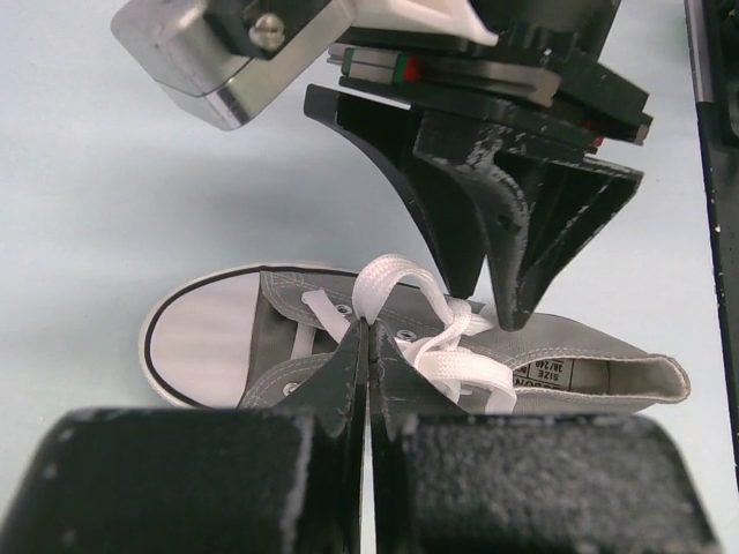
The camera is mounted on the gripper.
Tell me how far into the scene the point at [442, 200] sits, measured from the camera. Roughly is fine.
7 in
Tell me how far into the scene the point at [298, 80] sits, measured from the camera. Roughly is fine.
12 in
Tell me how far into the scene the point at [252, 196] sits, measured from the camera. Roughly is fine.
11 in
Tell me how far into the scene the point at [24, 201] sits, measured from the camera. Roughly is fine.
10 in
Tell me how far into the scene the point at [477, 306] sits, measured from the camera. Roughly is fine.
9 in
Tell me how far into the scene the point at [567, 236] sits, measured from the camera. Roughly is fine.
7 in
